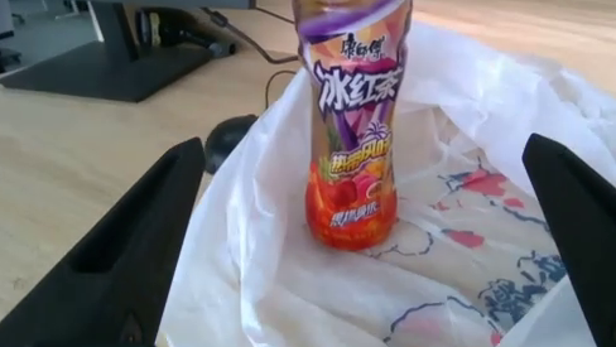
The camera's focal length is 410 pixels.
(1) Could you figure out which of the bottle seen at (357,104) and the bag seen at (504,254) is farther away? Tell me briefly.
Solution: The bag, by depth.
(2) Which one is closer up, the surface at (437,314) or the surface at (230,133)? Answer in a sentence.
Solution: The surface at (437,314) is closest.
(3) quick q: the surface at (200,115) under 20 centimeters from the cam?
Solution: No
